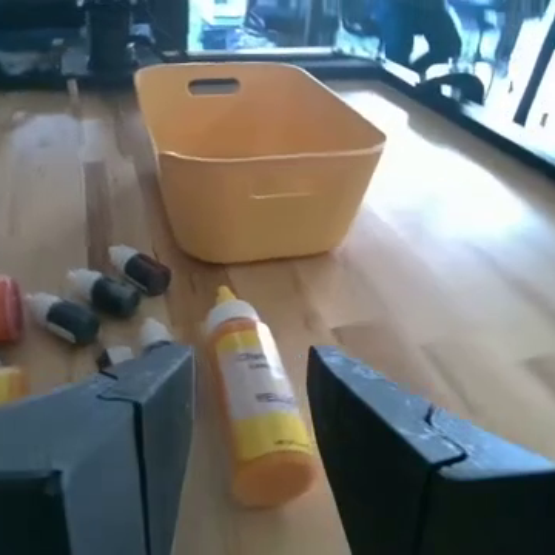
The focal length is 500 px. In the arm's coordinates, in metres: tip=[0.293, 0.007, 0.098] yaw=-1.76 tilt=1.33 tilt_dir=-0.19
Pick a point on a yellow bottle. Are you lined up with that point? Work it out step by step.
Yellow bottle: pixel (256, 403)
Going straight down, the gripper lands: below the picture
Offset right in the picture ~ 0.008 m
Offset up in the picture ~ 0.053 m
Picture right, in the arm's axes = (cos(yaw), sin(yaw)) = (cos(-1.76), sin(-1.76)) = (-0.188, -0.982)
Picture up, in the arm's axes = (-sin(yaw), cos(yaw)) = (0.982, -0.188)
Move = offset right * picture right + offset up * picture up = 0.008 * (-0.188, -0.982) + 0.053 * (0.982, -0.188) = (0.051, -0.018) m
Goal = tip + move = (0.293, 0.007) + (0.051, -0.018) = (0.344, -0.011) m
Distance to move = sqrt(0.051**2 + (-0.018)**2) = 0.054 m
Lined up (within 0.02 m)? 0.054 >= 0.02, so no
